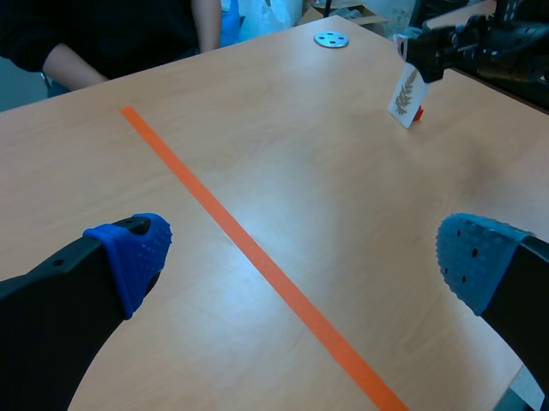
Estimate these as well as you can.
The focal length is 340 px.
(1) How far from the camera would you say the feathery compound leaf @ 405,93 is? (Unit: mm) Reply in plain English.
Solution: The feathery compound leaf @ 405,93 has a depth from the camera of 536 millimetres.
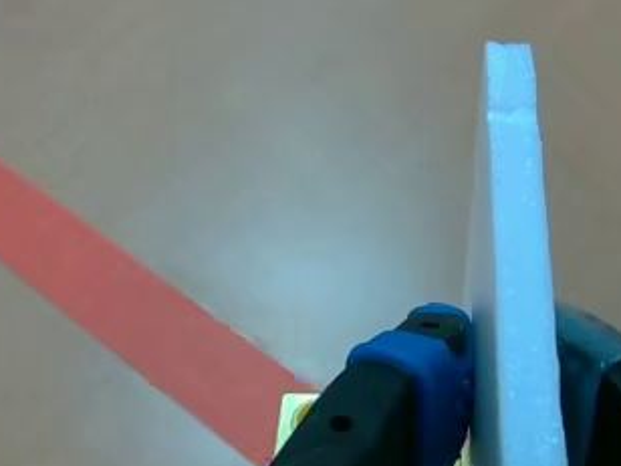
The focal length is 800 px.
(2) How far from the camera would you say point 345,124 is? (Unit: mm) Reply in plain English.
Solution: Point 345,124 has a depth from the camera of 223 millimetres.
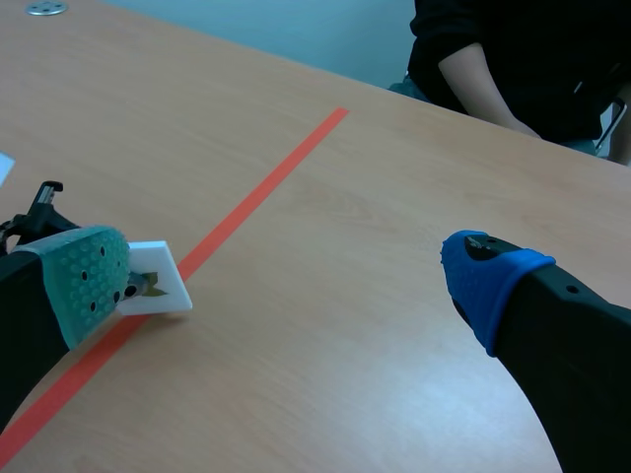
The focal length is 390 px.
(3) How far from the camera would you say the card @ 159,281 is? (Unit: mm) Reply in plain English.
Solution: The card @ 159,281 has a depth from the camera of 315 millimetres.
